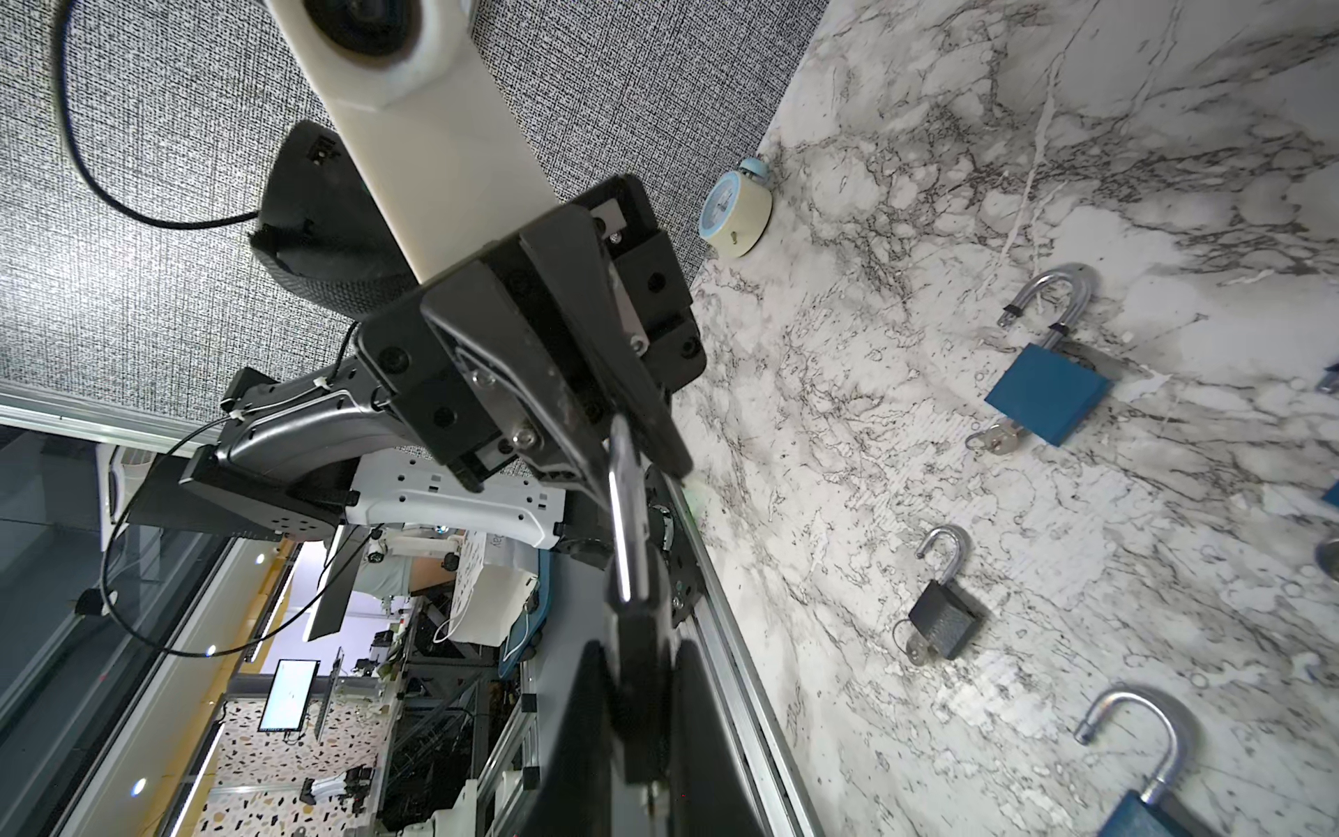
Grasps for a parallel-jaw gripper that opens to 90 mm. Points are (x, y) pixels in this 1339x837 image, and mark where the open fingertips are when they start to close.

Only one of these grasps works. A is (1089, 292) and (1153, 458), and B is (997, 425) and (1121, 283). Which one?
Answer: B

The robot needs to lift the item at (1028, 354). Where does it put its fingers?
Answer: [[1016, 344], [1147, 391]]

